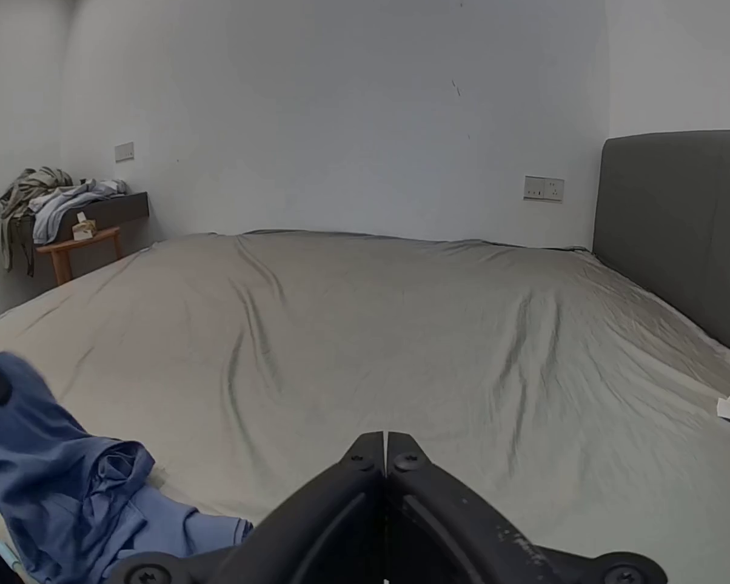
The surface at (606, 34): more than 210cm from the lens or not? no
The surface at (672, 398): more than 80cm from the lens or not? no
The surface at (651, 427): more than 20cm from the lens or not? yes
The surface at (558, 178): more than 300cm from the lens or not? no
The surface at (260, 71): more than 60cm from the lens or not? yes
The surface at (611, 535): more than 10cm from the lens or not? yes
